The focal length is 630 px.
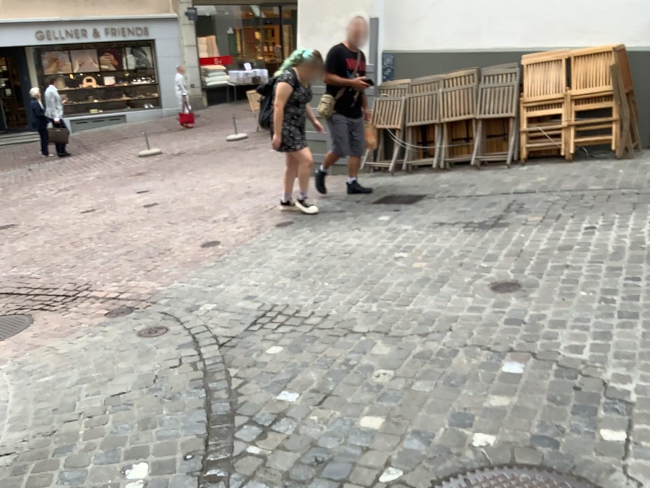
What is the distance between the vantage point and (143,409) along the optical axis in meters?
2.73

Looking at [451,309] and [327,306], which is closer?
[451,309]

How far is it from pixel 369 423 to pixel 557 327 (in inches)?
45.6

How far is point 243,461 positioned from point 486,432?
90 cm

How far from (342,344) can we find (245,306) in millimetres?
949

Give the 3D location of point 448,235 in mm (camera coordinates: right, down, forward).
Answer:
(941, -61, 4789)

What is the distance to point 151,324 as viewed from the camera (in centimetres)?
386

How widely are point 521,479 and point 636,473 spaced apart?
1.18 ft

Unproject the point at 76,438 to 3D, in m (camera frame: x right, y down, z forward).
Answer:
(-0.98, 0.77, 2.51)

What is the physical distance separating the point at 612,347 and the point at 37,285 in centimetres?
417

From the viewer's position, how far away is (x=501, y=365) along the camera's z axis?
2.79m

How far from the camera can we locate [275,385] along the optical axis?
2.87 m

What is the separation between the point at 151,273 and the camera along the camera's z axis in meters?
4.97

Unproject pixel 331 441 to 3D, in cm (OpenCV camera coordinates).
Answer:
(2, 75, 240)

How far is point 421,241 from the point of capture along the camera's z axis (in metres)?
4.75

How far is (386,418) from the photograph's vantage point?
2.51 meters

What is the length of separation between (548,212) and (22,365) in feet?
12.5

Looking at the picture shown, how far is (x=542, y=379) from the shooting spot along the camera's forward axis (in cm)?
262

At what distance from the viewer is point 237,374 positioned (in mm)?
3022
